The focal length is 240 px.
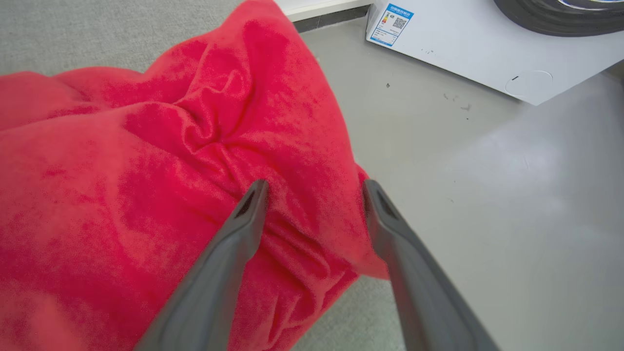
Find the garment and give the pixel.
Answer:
(170,170)

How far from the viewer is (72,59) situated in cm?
13.6

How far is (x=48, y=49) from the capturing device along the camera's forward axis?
137mm

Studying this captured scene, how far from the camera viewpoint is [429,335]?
0.053 meters

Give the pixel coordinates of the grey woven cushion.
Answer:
[73,29]
